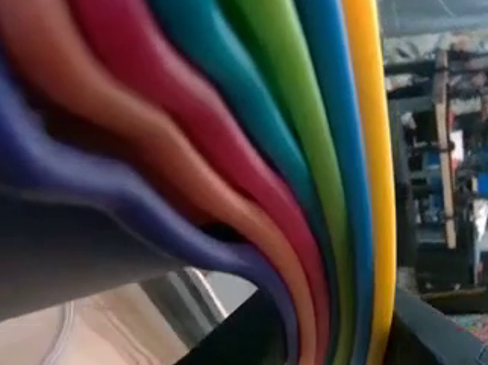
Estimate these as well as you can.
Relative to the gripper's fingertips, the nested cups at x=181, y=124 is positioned 2 centimeters left, 5 centimeters up and 4 centimeters back.
